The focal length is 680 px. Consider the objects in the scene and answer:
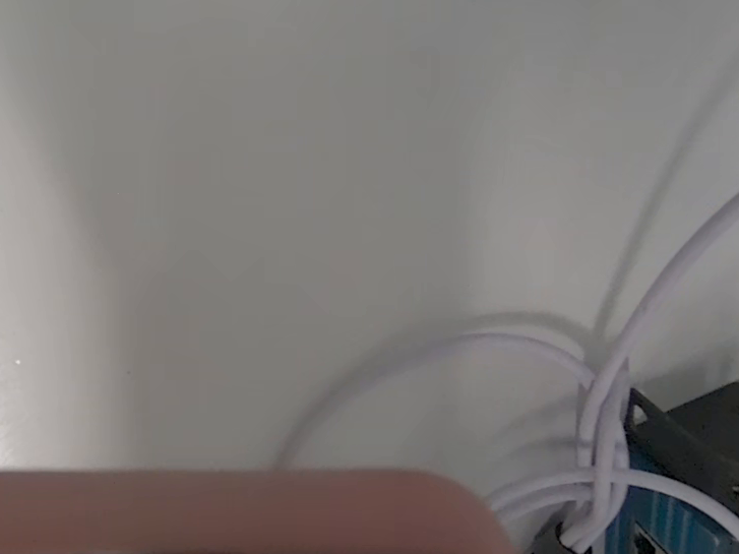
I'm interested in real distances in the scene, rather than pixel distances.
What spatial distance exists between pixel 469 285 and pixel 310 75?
2.93 inches

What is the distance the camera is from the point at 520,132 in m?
0.186

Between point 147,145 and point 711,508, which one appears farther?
point 711,508

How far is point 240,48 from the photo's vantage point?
0.144m

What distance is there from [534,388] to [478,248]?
0.057 m

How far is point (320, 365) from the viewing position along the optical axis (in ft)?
0.626

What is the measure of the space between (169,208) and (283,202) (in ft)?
0.090

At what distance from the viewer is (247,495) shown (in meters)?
0.064

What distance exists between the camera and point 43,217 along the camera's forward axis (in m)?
0.137

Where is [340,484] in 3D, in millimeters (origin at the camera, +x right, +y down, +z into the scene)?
(-3, 19, 68)

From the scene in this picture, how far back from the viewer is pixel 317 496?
66 millimetres

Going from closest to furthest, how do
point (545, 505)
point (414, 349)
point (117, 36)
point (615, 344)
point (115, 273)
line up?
point (117, 36) < point (115, 273) < point (414, 349) < point (615, 344) < point (545, 505)

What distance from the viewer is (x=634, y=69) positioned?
19.4 centimetres

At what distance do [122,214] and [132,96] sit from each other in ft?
0.081

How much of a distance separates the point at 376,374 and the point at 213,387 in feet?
0.157

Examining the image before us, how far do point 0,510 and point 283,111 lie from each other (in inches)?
4.44

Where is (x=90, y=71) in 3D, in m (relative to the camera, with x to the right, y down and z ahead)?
(-0.055, -0.039, 0.131)

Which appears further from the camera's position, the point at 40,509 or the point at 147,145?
the point at 147,145

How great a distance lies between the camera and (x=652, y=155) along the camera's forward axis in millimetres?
209

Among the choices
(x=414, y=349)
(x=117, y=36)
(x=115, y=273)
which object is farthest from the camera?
(x=414, y=349)

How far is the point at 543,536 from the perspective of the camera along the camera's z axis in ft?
0.862

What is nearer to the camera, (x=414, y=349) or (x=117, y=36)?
(x=117, y=36)

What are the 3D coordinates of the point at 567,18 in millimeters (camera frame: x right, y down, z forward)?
(40, -53, 178)
